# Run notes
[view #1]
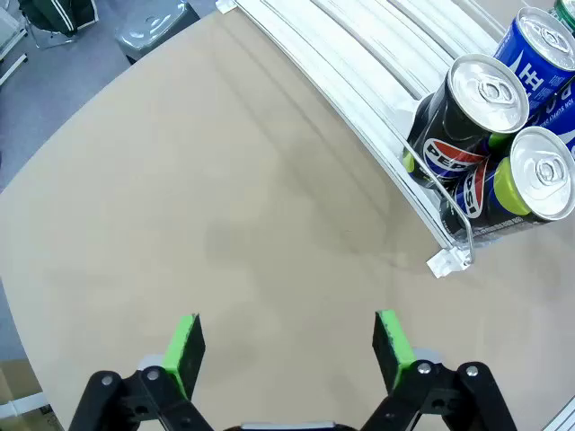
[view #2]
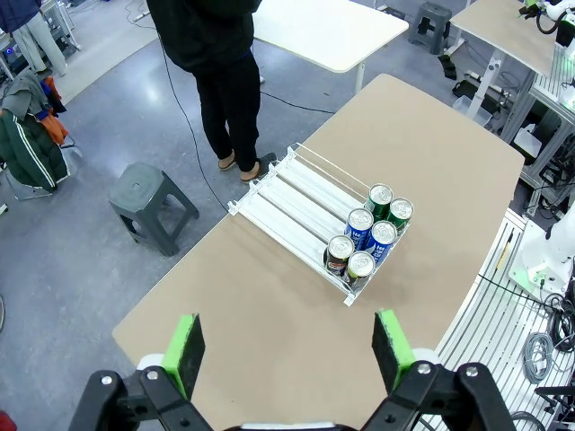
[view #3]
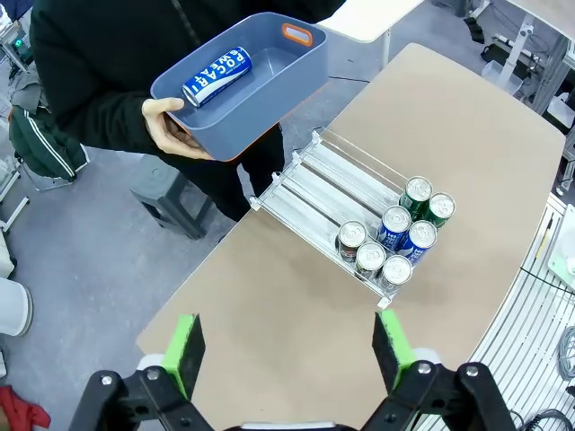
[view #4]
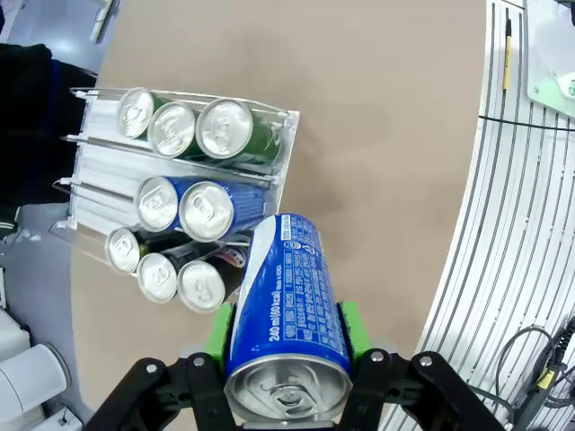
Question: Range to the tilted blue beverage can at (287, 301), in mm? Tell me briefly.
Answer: I'd say 122 mm.

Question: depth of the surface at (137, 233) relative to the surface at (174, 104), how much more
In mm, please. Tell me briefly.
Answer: Looks like 49 mm.

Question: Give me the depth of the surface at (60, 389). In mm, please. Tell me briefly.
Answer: About 1687 mm.

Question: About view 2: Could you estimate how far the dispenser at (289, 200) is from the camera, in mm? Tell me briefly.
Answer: Somewhere near 816 mm.

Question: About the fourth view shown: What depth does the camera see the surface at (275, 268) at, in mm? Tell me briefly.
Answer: The depth is 144 mm.

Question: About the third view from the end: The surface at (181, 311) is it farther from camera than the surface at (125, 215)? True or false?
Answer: False.

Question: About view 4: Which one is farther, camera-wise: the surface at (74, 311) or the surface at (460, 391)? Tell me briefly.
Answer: Probably the surface at (74, 311).

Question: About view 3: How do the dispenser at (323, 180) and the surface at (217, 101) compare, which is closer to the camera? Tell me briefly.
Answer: Closer: the surface at (217, 101)

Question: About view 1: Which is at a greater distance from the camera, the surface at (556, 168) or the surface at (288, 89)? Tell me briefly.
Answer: That's the surface at (288, 89).

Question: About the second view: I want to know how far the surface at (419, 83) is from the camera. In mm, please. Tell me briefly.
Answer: The depth is 2366 mm.

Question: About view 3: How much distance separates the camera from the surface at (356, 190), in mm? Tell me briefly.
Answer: 728 mm.

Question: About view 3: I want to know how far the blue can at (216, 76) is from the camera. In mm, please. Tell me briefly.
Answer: The depth is 533 mm.

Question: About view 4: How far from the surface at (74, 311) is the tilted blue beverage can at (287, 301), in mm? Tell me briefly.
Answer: 600 mm or so.

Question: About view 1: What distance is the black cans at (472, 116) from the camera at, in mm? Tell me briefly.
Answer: Approximately 139 mm.

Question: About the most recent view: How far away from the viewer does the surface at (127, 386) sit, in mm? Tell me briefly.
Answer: Somewhere near 85 mm.

